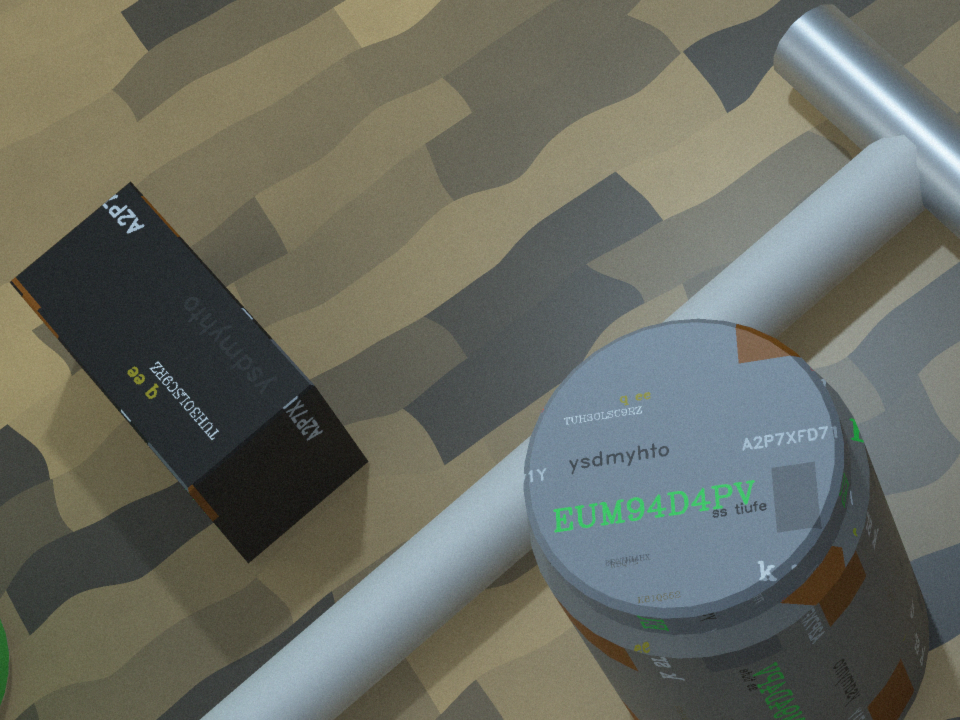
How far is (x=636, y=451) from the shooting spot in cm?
82.0

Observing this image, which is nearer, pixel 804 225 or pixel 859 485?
pixel 859 485

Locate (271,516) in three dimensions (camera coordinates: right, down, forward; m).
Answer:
(-0.061, 0.046, 0.974)

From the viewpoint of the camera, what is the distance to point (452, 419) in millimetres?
988

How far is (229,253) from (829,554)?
28.8cm

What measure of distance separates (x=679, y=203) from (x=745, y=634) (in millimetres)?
222

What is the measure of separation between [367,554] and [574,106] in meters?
0.16

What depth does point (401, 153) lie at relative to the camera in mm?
1034

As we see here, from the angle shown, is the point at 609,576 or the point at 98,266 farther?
the point at 98,266

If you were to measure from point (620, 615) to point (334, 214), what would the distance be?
260mm

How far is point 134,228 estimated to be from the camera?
3.217ft

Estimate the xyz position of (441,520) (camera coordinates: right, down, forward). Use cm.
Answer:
(-1.1, 4.6, 94.7)

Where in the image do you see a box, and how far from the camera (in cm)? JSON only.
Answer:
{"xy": [191, 371], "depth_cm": 95.4}

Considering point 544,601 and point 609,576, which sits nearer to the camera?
point 609,576

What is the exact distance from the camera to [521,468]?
94.6 cm

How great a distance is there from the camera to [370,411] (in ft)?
3.27

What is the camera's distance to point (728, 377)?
0.82 metres

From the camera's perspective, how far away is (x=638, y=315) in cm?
98.7
